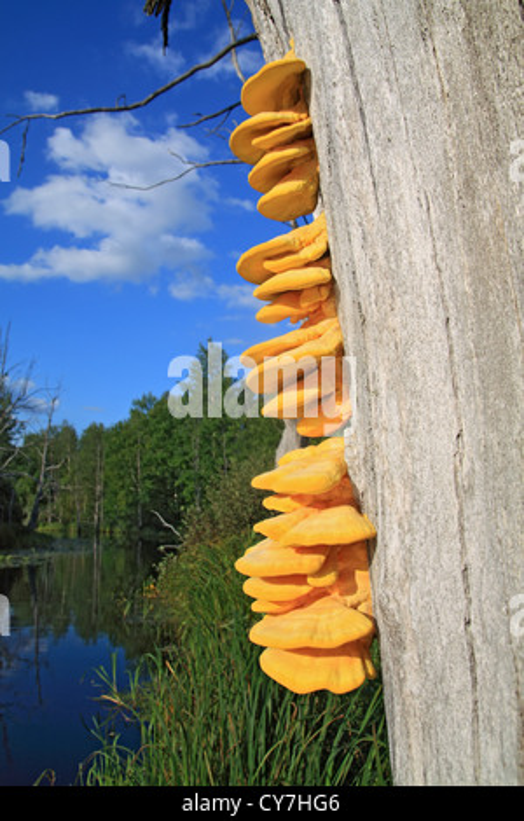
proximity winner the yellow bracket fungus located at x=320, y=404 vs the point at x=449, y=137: the point at x=449, y=137
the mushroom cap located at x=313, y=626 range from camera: 730 millimeters
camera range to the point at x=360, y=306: 741 millimeters
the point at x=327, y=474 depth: 744 millimeters
